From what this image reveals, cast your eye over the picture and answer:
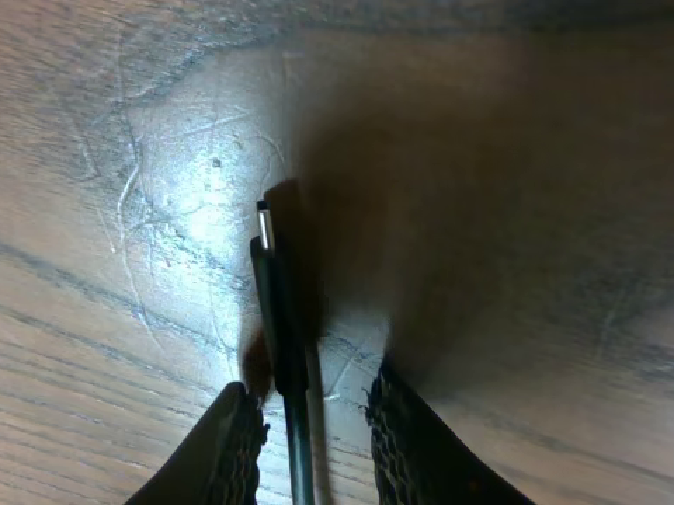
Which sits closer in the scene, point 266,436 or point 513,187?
point 513,187

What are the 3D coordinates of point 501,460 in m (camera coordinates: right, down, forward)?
(0.036, 0.045, 0.102)

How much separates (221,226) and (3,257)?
4.7 cm

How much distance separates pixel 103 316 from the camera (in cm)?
9.1

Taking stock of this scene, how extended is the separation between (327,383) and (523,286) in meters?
0.043

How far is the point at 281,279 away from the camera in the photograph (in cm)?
8.3

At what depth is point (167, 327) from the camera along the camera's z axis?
92 millimetres

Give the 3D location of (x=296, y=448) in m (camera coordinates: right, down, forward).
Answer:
(-0.009, 0.043, 0.099)

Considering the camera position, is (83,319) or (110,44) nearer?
(110,44)

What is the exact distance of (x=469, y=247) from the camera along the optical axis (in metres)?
0.081

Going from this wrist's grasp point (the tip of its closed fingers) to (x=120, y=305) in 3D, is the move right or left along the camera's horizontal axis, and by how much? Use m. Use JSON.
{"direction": "left", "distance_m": 0.036}

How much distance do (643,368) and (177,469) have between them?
0.277 ft

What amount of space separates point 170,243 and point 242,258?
1.4cm

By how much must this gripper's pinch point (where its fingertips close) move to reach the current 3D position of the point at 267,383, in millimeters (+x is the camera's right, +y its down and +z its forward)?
(-7, -6, 2)

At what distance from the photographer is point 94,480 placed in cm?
11.5

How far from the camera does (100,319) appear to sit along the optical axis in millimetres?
92

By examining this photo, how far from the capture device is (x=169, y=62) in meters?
0.070

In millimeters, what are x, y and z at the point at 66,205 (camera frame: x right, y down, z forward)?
(-51, -9, 81)

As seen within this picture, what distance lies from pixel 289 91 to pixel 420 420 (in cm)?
5.7

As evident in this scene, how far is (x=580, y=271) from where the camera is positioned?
0.082 meters

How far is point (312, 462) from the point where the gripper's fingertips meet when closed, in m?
0.018

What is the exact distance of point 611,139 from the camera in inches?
2.84

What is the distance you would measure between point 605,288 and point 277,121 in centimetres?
6.3
